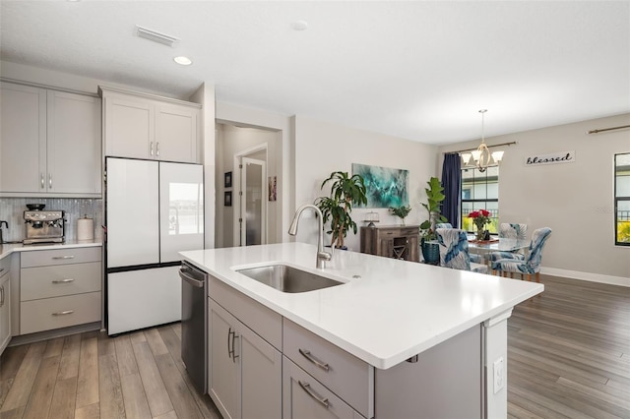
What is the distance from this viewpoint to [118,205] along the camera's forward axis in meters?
2.87

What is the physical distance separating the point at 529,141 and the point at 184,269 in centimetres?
614

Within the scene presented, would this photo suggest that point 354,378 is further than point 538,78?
No

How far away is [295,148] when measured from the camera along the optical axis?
4.70m

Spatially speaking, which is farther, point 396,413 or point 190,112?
point 190,112

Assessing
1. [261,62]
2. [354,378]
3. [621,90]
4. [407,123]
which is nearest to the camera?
[354,378]

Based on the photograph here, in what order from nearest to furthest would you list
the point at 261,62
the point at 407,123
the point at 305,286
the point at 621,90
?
the point at 305,286
the point at 261,62
the point at 621,90
the point at 407,123

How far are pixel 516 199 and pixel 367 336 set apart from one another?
20.0ft

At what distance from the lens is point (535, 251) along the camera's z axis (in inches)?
152

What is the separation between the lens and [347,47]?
268cm

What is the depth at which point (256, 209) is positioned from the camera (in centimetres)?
555

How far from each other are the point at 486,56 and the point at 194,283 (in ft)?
10.3

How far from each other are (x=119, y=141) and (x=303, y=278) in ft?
8.05

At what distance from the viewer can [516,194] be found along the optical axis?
577 cm

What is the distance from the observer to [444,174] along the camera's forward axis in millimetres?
6906

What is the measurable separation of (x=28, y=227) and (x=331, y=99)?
3509 mm

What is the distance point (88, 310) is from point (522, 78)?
5.02 m

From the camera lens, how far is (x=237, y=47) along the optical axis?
269cm

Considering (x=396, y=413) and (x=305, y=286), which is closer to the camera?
(x=396, y=413)

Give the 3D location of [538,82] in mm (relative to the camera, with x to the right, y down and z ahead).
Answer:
(2478, -1411, 3426)

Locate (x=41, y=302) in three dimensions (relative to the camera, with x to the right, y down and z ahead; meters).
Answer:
(-2.44, 0.83, 2.77)

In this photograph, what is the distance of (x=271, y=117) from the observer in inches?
180

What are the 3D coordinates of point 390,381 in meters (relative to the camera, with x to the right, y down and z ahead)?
(0.21, 0.49, 0.88)
